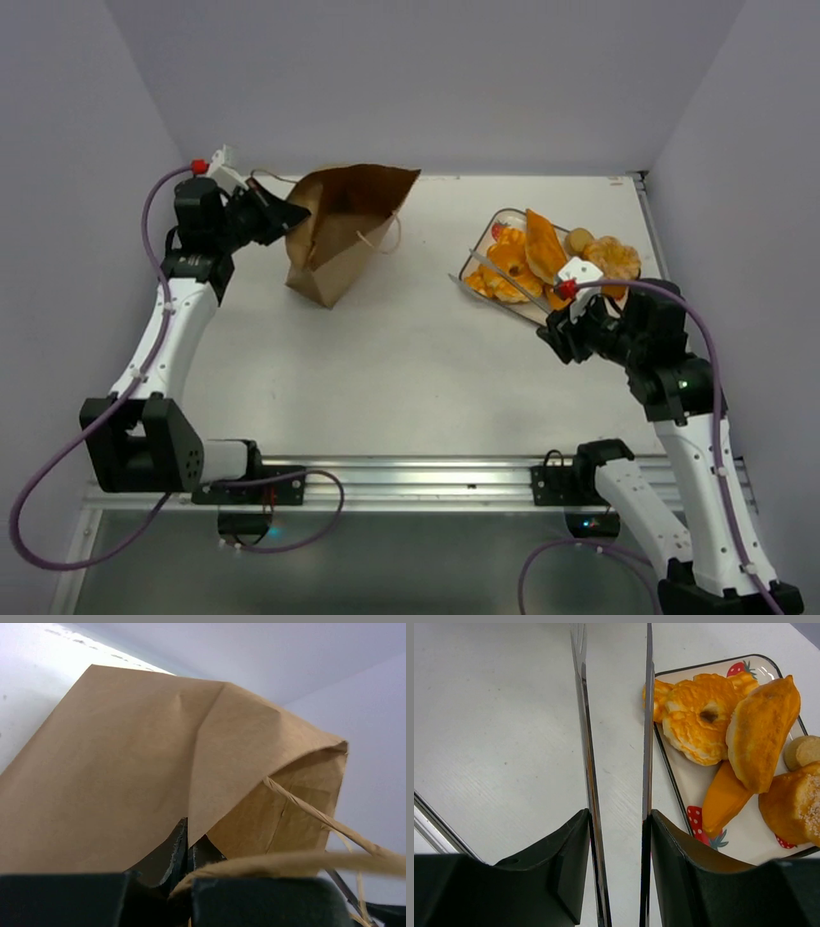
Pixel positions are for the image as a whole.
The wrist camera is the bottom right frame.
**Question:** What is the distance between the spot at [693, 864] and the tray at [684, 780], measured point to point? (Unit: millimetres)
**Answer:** 331 millimetres.

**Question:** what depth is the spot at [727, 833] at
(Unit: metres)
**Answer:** 0.389 metres.

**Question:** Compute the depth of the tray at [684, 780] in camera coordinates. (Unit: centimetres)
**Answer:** 39.6 centimetres.

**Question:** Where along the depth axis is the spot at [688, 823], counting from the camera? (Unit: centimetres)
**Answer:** 37.3 centimetres.

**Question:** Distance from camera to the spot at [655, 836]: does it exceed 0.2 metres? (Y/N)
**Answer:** N.

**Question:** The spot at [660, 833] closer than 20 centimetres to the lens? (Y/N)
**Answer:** Y.

